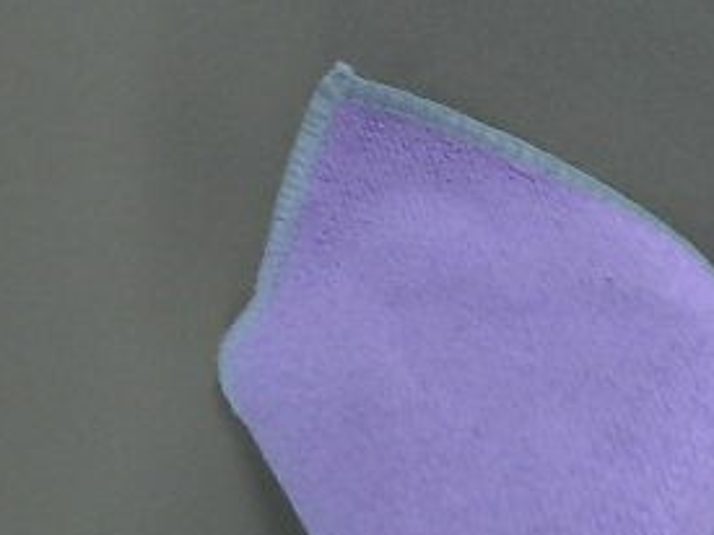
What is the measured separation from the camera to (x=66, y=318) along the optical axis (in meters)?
0.285

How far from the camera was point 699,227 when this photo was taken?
25.4 centimetres

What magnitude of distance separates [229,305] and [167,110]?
0.045 meters

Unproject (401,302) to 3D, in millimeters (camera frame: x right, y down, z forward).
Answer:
(9, 7, 249)

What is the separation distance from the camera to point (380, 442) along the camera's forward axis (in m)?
0.236

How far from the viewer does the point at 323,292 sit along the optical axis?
25.7 cm

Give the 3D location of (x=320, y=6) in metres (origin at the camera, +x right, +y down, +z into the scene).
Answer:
(-0.007, -0.057, 0.271)

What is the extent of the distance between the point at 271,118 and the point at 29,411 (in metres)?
0.087

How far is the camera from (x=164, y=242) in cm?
27.9

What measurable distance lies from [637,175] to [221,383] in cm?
10.3

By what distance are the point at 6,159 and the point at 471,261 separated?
11.1 cm

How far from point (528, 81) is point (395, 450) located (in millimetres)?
86

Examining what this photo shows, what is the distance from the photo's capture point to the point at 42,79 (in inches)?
11.21

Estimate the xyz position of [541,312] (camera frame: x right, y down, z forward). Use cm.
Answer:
(3.7, 0.9, 23.8)

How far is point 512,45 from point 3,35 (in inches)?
4.50

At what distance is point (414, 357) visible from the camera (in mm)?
241

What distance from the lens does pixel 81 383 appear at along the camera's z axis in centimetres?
28.4

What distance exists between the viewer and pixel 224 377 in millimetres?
263
